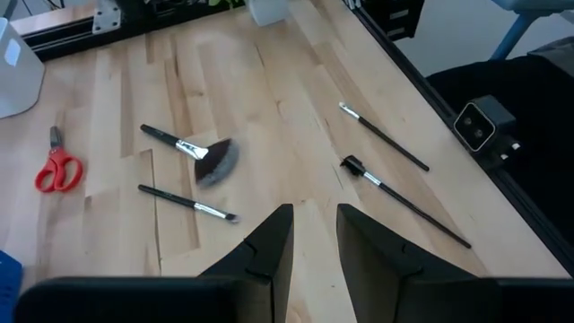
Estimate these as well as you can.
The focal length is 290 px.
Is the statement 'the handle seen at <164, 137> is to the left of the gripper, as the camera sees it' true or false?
True
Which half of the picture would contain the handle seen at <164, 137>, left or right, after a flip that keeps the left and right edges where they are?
Left
